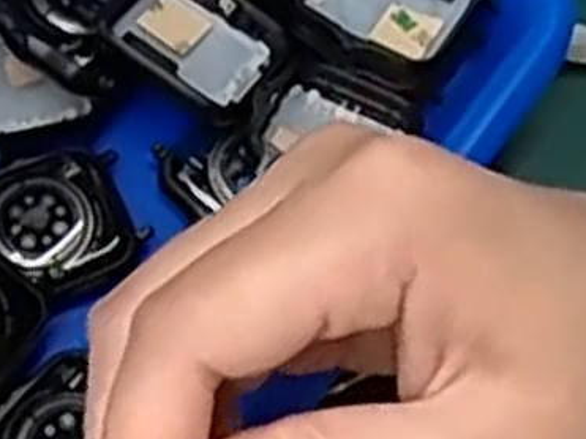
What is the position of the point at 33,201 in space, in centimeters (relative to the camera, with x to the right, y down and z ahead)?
(-6.0, -0.4, 28.0)

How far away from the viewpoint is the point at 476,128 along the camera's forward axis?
0.303 m

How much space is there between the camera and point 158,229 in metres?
0.288

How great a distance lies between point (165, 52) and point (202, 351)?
132 mm

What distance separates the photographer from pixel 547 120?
341 millimetres

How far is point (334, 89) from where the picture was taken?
1.002 feet

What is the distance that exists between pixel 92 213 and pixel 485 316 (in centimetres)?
11.9

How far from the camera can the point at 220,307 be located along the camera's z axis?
0.184 metres

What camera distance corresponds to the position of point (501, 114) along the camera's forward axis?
0.301 m

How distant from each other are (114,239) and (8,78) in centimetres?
5.5

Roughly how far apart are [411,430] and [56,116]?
0.139 meters

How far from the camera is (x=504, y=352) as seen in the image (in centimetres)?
19.6

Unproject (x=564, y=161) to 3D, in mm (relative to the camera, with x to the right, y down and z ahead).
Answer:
(73, -16, 342)

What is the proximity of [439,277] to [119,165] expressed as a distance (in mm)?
123

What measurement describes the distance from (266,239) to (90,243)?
10.1 centimetres

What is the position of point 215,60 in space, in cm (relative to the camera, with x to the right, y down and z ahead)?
(-1.9, -3.9, 30.4)

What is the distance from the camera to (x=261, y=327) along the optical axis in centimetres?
18.4

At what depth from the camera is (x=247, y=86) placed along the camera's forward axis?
301 millimetres
